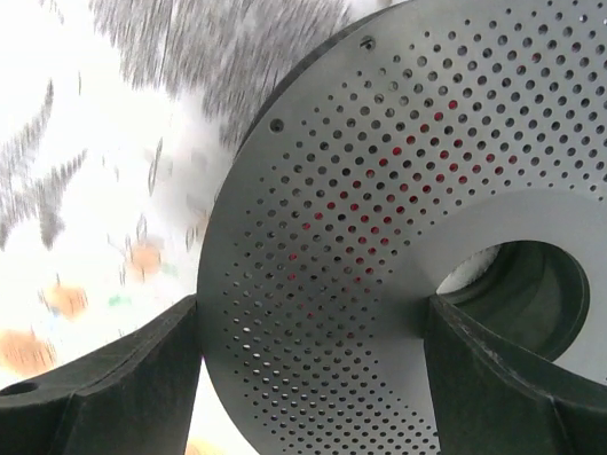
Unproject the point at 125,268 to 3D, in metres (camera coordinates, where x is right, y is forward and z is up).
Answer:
(-0.079, 0.202, -0.018)

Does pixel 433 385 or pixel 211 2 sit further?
pixel 211 2

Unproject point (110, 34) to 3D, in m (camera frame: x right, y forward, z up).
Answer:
(-0.070, 0.167, 0.070)

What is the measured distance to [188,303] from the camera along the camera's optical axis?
13.2 centimetres

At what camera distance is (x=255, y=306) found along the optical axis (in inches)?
5.33

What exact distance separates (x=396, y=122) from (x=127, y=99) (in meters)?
0.110

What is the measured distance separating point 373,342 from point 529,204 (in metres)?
0.062

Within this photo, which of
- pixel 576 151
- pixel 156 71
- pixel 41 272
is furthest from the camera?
pixel 41 272

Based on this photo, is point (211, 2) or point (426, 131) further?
point (211, 2)

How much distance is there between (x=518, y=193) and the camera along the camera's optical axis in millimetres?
126

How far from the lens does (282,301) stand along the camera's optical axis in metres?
0.135

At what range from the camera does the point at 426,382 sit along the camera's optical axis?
0.147 m

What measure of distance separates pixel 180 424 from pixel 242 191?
64mm

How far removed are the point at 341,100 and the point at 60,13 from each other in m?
0.116

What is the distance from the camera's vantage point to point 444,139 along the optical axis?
0.120 m

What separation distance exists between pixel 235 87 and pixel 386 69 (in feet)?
0.258

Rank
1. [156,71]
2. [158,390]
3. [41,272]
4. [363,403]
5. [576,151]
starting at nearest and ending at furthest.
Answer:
[158,390]
[576,151]
[363,403]
[156,71]
[41,272]

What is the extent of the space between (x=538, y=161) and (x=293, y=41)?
9.8cm

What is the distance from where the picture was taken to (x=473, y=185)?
12.5 centimetres

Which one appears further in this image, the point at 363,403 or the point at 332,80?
the point at 363,403

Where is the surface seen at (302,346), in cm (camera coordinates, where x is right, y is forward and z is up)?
(0.0, 14.0, -3.8)

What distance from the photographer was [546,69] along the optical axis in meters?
0.116

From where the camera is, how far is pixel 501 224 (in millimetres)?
129
